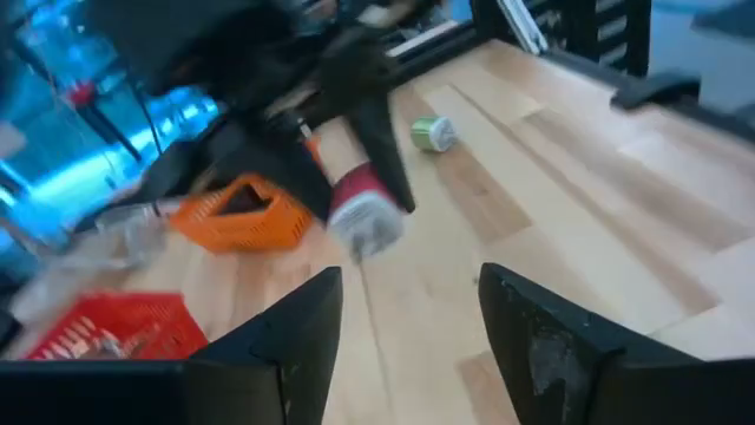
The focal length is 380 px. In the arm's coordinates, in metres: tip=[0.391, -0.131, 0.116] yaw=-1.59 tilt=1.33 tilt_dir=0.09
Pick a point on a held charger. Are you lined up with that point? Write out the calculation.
Held charger: at (359, 211)
Spot straight below the gripper: below the image
Error right in the image ≈ -0.023 m
Error up in the image ≈ 0.056 m
Image right, in the arm's axes = (cos(yaw), sin(yaw)) = (cos(-1.59), sin(-1.59)) = (-0.019, -1.000)
Image up, in the arm's axes = (-sin(yaw), cos(yaw)) = (1.000, -0.019)
Move = error right * image right + error up * image up = -0.023 * (-0.019, -1.000) + 0.056 * (1.000, -0.019) = (0.056, 0.022) m
Target = tip + move = (0.391, -0.131) + (0.056, 0.022) = (0.447, -0.109) m
Length of the move = sqrt(0.056^2 + 0.022^2) = 0.060 m
Lined up (within 0.02 m)? 0.060 >= 0.02, so no
